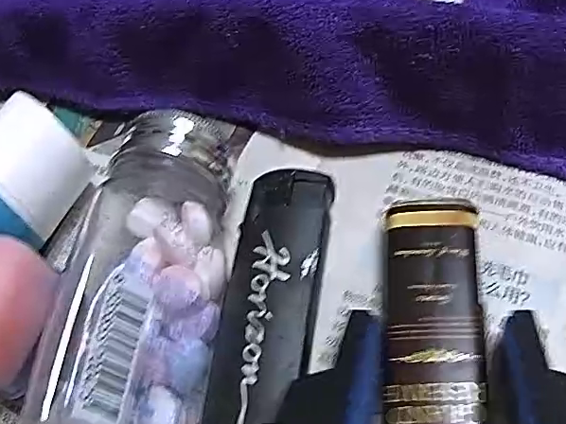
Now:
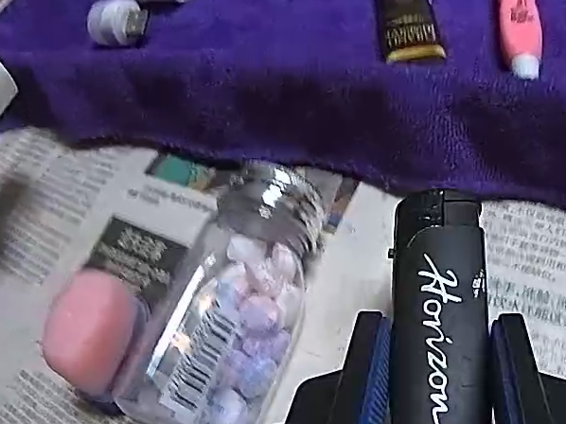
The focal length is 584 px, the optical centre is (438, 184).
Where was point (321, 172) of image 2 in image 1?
[213, 121]
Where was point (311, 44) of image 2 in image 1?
out of view
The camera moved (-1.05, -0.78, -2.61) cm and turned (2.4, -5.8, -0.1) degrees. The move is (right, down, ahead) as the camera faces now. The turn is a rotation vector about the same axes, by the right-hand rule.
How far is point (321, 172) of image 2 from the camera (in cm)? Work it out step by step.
Same point in image 1: (213, 121)
Lens distortion: too large to triangulate
Depth by eye: about 19.8 cm
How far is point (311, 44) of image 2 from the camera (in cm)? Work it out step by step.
Same point in image 1: out of view, so can't triangulate
Depth by eye: about 23.7 cm
